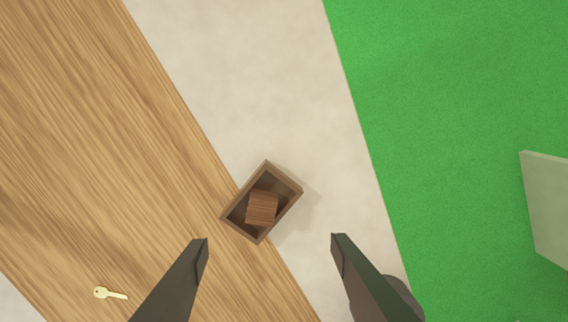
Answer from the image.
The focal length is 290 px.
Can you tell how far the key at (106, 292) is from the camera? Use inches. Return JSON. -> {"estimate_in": 16.5}
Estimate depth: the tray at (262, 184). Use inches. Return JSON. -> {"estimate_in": 15.7}
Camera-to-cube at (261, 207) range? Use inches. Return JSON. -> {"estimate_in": 14.4}
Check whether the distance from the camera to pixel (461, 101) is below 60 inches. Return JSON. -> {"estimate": true}
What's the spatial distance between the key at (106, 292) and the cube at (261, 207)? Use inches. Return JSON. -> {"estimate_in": 10.6}
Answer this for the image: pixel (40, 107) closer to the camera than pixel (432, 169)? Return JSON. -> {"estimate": true}
